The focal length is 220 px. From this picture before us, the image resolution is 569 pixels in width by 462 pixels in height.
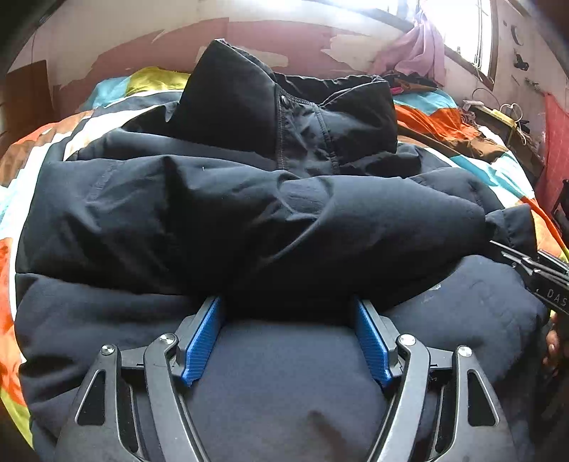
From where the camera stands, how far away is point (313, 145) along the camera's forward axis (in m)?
0.183

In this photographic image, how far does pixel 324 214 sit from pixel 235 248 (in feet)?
0.131

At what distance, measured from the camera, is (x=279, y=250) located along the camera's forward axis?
0.089 m

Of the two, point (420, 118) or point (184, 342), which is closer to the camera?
point (184, 342)

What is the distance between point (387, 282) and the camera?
0.101 metres

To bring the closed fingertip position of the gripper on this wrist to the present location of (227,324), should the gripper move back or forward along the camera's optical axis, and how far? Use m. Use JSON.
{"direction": "back", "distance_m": 0.029}

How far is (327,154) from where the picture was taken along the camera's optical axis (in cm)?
18.5

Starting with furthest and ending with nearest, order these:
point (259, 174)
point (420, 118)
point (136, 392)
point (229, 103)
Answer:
1. point (420, 118)
2. point (229, 103)
3. point (259, 174)
4. point (136, 392)

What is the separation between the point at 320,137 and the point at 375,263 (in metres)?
0.142

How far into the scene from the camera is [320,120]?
193 millimetres

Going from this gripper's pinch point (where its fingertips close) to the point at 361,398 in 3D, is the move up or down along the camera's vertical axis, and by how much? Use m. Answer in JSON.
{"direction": "down", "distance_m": 0.018}

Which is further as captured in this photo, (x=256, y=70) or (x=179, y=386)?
(x=256, y=70)

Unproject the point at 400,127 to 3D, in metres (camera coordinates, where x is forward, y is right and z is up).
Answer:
(0.445, 0.293, 0.285)

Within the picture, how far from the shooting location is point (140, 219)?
0.086 m

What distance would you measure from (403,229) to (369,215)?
0.020 meters

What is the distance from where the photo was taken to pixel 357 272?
0.311ft

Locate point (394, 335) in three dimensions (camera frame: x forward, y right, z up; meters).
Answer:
(0.071, 0.042, -0.037)

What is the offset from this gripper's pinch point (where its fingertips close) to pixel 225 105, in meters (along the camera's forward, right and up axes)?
(0.020, -0.050, 0.146)

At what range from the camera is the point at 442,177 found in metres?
0.184

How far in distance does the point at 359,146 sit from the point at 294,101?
7.8 centimetres

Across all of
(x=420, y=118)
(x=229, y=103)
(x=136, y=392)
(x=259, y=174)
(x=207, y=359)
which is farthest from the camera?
(x=420, y=118)

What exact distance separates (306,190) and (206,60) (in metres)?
0.163

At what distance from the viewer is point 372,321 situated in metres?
0.081

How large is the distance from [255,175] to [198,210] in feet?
0.096

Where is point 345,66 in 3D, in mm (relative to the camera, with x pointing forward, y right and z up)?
(697, 258, 753)

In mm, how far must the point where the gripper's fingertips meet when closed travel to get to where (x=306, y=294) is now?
36

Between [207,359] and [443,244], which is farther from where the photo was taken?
[443,244]
